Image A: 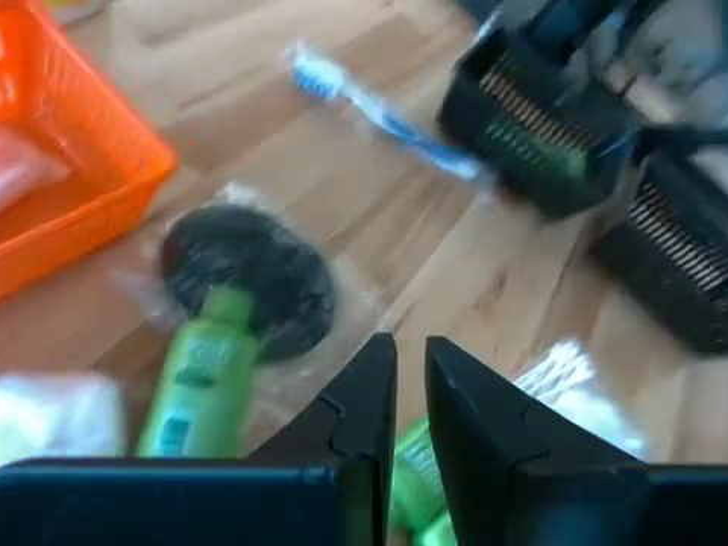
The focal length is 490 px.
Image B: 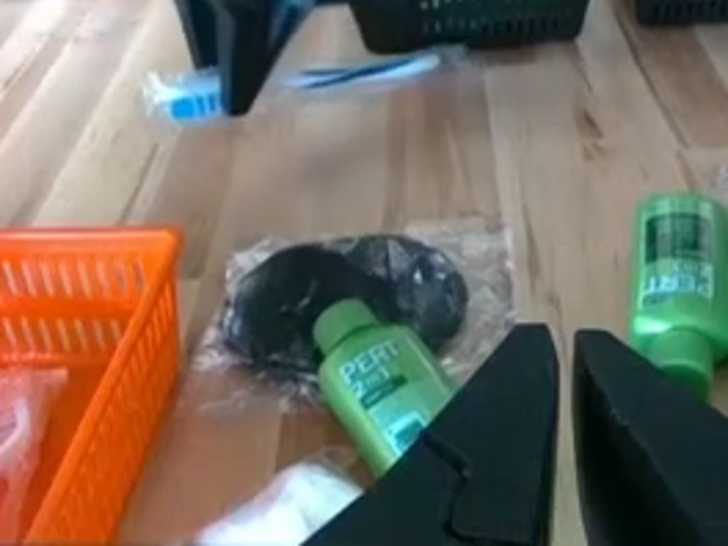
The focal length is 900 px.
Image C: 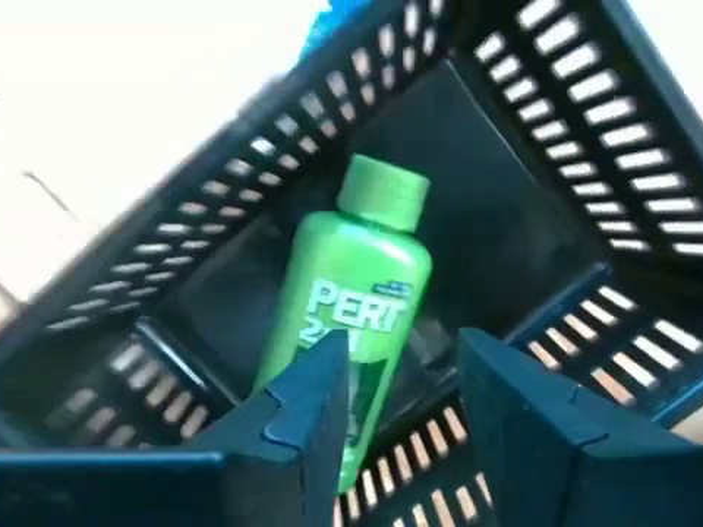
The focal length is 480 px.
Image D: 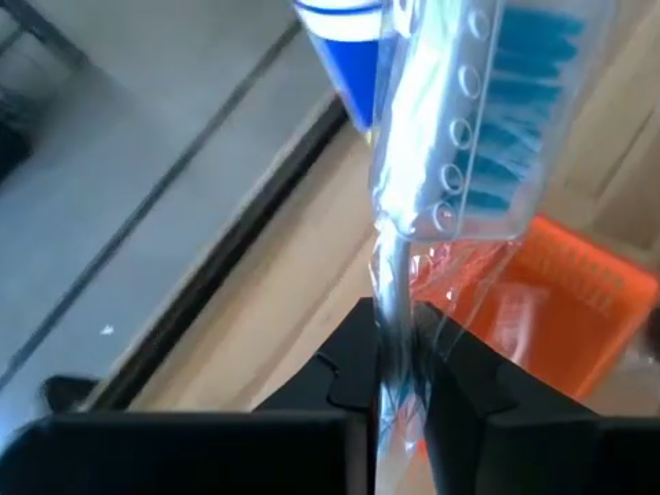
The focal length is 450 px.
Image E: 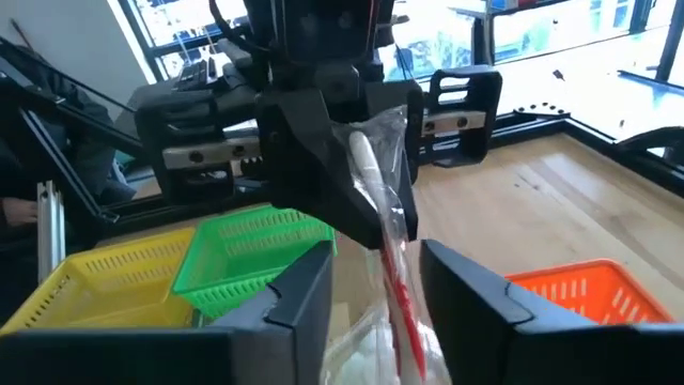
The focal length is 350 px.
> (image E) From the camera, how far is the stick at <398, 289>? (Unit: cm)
11.0 cm
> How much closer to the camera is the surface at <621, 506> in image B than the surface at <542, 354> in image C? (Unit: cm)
6.4 cm
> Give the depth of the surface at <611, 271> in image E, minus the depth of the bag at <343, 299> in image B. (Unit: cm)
-11.4 cm
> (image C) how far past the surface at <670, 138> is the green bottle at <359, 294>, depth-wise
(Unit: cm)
2.8 cm
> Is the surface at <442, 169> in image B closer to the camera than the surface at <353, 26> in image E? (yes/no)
No
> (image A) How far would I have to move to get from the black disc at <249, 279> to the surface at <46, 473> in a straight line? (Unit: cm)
22.1 cm
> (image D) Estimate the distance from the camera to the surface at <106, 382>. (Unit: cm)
39.0 cm
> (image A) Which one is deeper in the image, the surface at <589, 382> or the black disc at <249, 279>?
The surface at <589, 382>
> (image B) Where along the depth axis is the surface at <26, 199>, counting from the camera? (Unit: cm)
46.4 cm
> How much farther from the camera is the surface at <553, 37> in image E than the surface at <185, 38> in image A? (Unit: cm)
282.2 cm
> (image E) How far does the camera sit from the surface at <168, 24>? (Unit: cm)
292.8 cm
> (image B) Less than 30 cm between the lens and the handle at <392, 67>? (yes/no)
No
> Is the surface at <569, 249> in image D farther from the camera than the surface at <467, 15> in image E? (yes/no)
No
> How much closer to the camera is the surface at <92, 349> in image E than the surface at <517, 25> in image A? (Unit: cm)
44.5 cm
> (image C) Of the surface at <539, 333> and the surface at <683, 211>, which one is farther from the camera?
The surface at <539, 333>
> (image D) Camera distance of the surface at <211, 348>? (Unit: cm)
38.0 cm
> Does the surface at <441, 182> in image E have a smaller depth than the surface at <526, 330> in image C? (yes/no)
No
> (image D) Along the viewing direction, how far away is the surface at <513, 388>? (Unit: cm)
6.3 cm
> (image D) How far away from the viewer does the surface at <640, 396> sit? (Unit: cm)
24.7 cm
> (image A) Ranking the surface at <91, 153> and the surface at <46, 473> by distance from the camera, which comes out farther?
The surface at <91, 153>
